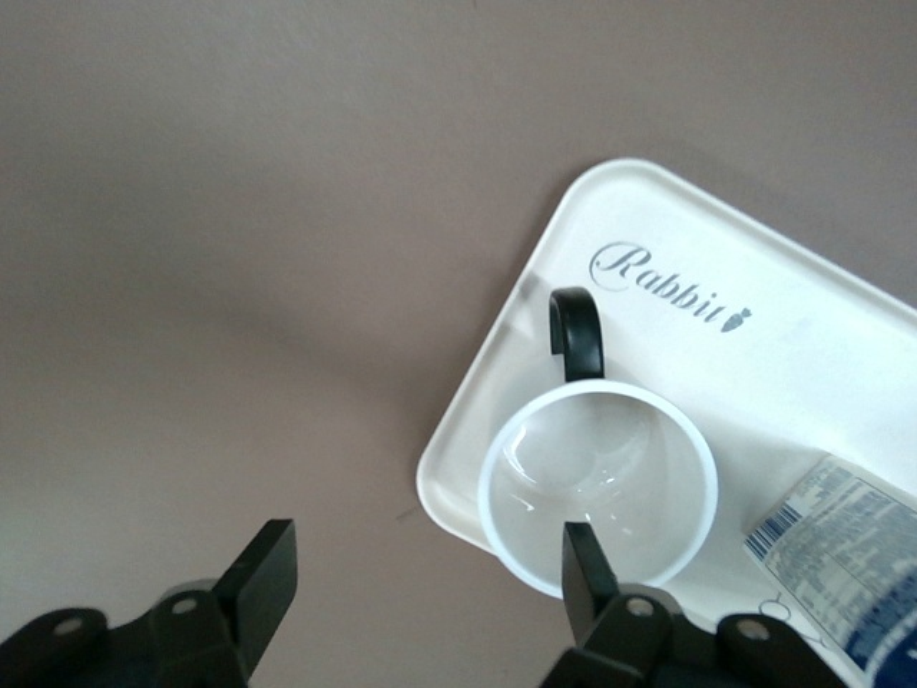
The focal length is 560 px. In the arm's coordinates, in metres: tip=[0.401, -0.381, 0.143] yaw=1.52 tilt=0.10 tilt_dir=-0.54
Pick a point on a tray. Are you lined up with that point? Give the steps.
Tray: at (788, 357)
Going straight down, the gripper lands at: (456, 419)
Error right in the image: about 0.177 m
Error up in the image: about 0.033 m
Image right, in the arm's axes = (cos(yaw), sin(yaw)) = (cos(1.52), sin(1.52)) = (0.051, 0.999)
Image up, in the arm's axes = (-sin(yaw), cos(yaw)) = (-0.999, 0.051)
Move = error right * image right + error up * image up = 0.177 * (0.051, 0.999) + 0.033 * (-0.999, 0.051) = (-0.024, 0.179) m
New position = tip + move = (0.401, -0.381) + (-0.024, 0.179) = (0.377, -0.202) m
Length of the move = sqrt((-0.024)^2 + 0.179^2) = 0.181 m
Lined up (within 0.02 m)? 0.181 >= 0.02, so no
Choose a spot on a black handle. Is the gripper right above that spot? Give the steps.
Black handle: at (575, 314)
Going straight down, the gripper lands at: (456, 419)
Error right in the image: about 0.054 m
Error up in the image: about 0.064 m
Image right, in the arm's axes = (cos(yaw), sin(yaw)) = (cos(1.52), sin(1.52)) = (0.051, 0.999)
Image up, in the arm's axes = (-sin(yaw), cos(yaw)) = (-0.999, 0.051)
Move = error right * image right + error up * image up = 0.054 * (0.051, 0.999) + 0.064 * (-0.999, 0.051) = (-0.061, 0.057) m
New position = tip + move = (0.401, -0.381) + (-0.061, 0.057) = (0.340, -0.324) m
Length of the move = sqrt((-0.061)^2 + 0.057^2) = 0.083 m
Lined up (within 0.02 m)? 0.083 >= 0.02, so no
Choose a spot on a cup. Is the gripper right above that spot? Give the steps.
Cup: at (599, 452)
Going straight down, the gripper lands at: (456, 419)
Error right in the image: about 0.078 m
Error up in the image: about -0.020 m
Image right, in the arm's axes = (cos(yaw), sin(yaw)) = (cos(1.52), sin(1.52)) = (0.051, 0.999)
Image up, in the arm's axes = (-sin(yaw), cos(yaw)) = (-0.999, 0.051)
Move = error right * image right + error up * image up = 0.078 * (0.051, 0.999) + (-0.020) * (-0.999, 0.051) = (0.024, 0.077) m
New position = tip + move = (0.401, -0.381) + (0.024, 0.077) = (0.425, -0.304) m
Length of the move = sqrt(0.024^2 + 0.077^2) = 0.081 m
Lined up (within 0.02 m)? 0.081 >= 0.02, so no
